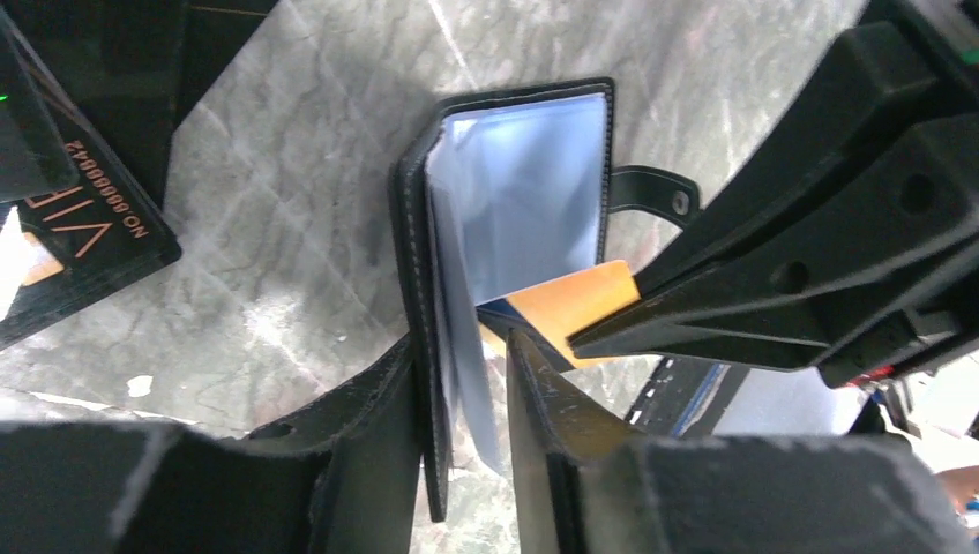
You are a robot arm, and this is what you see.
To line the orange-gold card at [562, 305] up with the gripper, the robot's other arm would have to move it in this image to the left.
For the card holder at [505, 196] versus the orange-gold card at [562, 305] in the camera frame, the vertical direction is up.
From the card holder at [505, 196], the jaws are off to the left as seen in the photo.
